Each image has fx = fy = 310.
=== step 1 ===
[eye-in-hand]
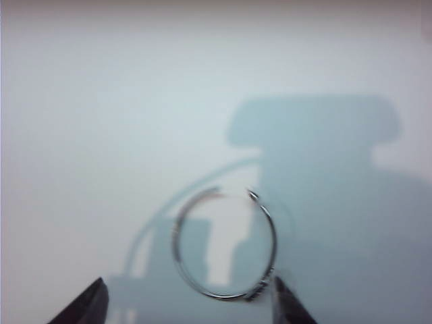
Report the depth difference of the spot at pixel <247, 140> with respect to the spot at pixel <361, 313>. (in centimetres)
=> 3.1 centimeters
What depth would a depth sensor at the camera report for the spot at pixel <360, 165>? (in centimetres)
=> 15.6 centimeters
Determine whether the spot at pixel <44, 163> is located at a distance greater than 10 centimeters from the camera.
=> Yes
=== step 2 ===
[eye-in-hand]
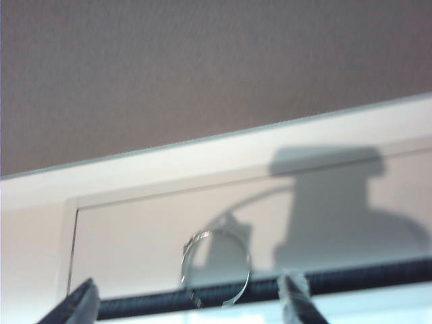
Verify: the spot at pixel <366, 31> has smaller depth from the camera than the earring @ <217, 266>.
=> Yes
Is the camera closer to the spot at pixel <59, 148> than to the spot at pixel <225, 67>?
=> No
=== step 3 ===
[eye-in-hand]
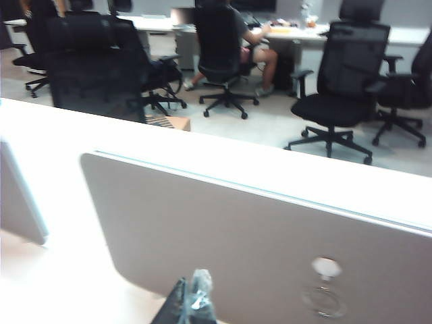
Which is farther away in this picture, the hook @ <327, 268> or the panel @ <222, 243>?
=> The panel
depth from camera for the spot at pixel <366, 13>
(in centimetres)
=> 227.2 centimeters
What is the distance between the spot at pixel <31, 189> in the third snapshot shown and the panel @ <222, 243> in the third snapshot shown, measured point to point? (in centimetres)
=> 47.4 centimeters
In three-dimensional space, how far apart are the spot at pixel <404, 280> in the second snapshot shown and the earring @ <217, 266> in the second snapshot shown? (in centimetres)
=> 13.6 centimeters
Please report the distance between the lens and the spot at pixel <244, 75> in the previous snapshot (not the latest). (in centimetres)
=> 18.8 centimeters
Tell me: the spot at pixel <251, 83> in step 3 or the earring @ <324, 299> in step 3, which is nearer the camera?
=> The earring @ <324, 299> in step 3
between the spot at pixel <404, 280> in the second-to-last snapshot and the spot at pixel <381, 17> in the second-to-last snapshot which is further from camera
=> The spot at pixel <404, 280> in the second-to-last snapshot
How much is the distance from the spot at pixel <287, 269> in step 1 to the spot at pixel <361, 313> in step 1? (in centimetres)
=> 3.7 centimeters
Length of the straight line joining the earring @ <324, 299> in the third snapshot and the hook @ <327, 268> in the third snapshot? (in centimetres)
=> 7.2 centimeters
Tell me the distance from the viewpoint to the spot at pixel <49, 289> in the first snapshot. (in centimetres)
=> 17.7 centimeters
